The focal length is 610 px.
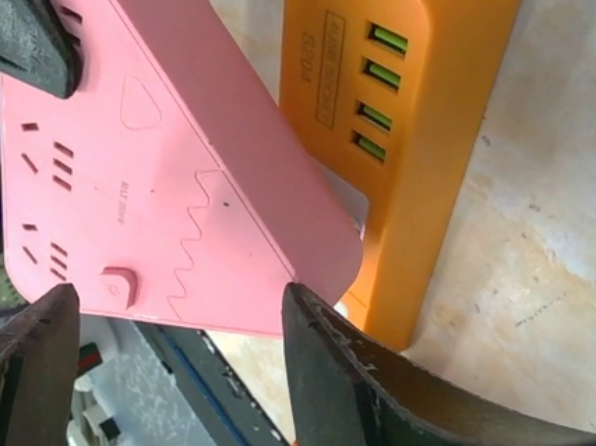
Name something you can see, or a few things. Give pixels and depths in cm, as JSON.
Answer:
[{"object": "orange charger", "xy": [397, 82], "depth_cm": 14.7}]

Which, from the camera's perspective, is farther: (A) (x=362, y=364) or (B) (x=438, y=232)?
(B) (x=438, y=232)

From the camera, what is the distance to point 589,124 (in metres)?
0.153

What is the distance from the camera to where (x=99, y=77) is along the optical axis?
0.147 meters

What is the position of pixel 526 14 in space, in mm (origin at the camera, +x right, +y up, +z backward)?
(53, 50, -152)

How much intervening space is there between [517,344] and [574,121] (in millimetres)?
79

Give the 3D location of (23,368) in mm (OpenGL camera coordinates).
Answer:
(-43, -23, -89)

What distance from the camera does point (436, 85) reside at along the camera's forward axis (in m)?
0.146

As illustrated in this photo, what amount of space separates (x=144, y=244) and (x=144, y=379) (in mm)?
478

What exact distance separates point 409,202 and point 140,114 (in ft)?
0.253

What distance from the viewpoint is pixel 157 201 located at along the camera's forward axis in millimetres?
159

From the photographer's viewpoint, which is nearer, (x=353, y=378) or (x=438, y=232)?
(x=353, y=378)

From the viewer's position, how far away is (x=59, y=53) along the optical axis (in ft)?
0.466

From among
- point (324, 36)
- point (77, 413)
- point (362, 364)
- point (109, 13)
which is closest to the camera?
point (362, 364)

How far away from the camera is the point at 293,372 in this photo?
0.432ft

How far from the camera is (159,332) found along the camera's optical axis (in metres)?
0.494

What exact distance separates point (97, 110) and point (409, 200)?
0.088m

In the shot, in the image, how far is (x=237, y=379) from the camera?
1.362 ft
